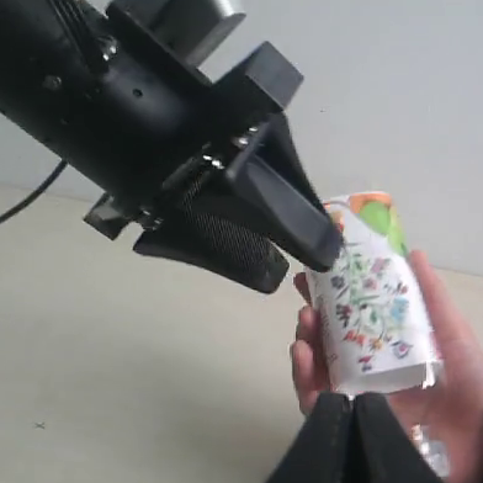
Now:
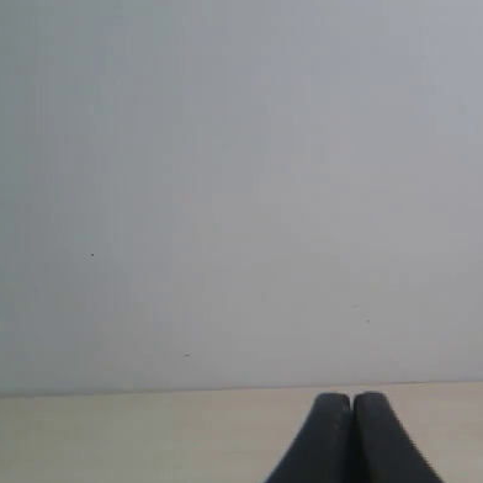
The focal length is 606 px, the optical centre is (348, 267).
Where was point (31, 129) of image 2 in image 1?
out of view
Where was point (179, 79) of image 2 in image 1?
out of view
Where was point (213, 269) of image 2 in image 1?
[436, 147]
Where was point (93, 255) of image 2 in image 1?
[326, 114]
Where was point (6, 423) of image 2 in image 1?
hidden
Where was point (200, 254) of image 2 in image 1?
[426, 129]
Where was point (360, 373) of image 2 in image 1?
out of view
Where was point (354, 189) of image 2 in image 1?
out of view
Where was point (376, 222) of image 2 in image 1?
out of view
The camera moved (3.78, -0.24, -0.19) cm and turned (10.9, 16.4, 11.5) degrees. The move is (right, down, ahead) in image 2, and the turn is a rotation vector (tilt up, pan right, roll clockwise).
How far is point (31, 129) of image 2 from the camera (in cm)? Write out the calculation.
In image 1: out of view, so can't triangulate
Estimated depth ≈ 61.0 cm
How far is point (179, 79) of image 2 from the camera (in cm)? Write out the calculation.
In image 1: out of view, so can't triangulate
Estimated depth ≈ 60.8 cm
